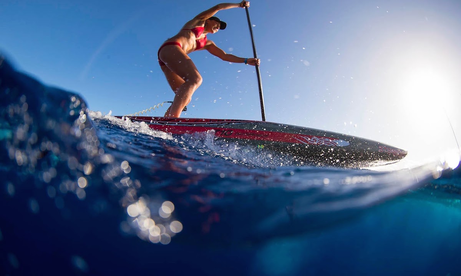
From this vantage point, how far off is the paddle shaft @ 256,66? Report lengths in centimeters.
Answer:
It's about 356.5cm away.
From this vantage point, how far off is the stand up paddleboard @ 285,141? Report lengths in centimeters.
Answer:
It's about 215.8cm away.
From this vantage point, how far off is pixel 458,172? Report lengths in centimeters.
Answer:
It's about 122.1cm away.
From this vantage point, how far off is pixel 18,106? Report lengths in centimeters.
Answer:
It's about 81.4cm away.
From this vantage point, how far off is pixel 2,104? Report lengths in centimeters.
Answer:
It's about 81.5cm away.
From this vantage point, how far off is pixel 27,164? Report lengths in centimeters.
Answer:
It's about 80.8cm away.
